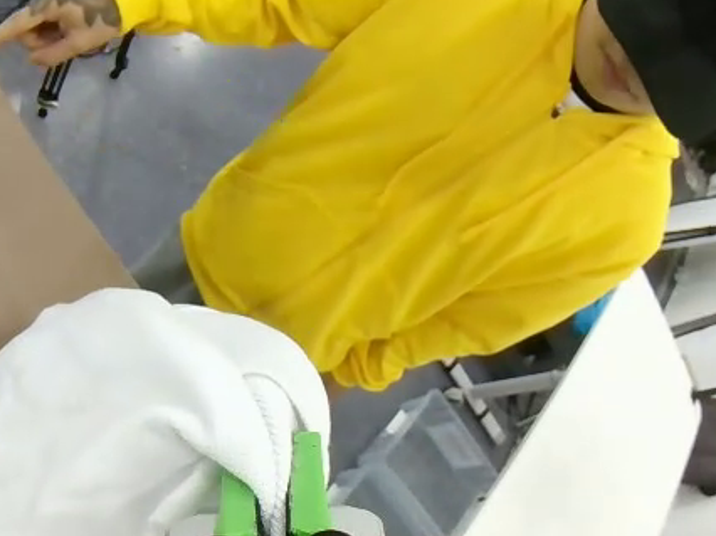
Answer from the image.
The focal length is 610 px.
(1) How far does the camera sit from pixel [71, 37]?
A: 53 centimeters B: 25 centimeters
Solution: A: 53 centimeters
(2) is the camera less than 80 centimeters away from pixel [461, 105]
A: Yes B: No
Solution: A: Yes
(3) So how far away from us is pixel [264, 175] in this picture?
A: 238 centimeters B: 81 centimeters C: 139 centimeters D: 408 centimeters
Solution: B: 81 centimeters
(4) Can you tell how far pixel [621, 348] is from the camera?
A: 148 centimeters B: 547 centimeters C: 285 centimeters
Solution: A: 148 centimeters
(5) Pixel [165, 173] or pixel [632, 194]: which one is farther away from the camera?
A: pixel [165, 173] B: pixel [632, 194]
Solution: A: pixel [165, 173]
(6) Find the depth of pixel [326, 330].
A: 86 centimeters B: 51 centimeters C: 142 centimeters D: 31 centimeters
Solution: A: 86 centimeters
